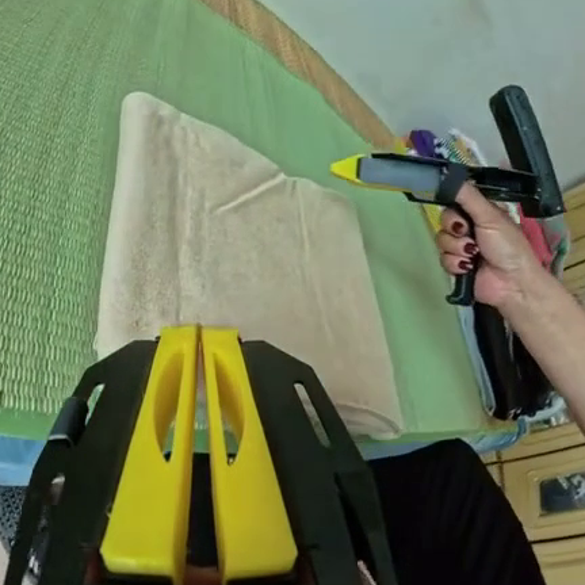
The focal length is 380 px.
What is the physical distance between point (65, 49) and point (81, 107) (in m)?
0.119

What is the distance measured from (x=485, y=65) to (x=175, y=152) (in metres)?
1.511

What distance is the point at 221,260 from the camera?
415 millimetres

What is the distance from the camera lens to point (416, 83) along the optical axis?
144.9cm

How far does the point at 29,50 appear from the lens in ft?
1.085

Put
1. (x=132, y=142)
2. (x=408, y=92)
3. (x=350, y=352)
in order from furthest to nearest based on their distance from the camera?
(x=408, y=92)
(x=350, y=352)
(x=132, y=142)

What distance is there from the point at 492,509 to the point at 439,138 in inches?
60.66

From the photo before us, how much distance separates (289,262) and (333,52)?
4.031 feet

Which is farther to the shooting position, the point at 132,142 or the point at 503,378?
the point at 503,378

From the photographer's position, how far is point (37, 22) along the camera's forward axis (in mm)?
357

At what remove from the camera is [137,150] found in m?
0.377

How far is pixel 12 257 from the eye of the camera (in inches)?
9.35

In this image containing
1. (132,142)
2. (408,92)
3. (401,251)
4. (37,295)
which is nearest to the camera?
(37,295)

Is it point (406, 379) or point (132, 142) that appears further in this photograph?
point (406, 379)

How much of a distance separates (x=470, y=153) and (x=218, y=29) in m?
1.144

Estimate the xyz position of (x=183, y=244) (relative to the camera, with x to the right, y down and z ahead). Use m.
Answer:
(-0.109, -0.051, 0.378)

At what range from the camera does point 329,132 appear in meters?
0.962

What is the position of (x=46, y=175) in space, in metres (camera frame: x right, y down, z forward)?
(-0.214, -0.114, 0.289)

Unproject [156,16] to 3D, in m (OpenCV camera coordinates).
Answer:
(-0.219, -0.526, 0.587)

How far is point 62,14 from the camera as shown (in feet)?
1.317

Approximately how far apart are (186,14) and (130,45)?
29.4cm

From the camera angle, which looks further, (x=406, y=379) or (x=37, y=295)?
(x=406, y=379)

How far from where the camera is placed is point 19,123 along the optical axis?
287 millimetres
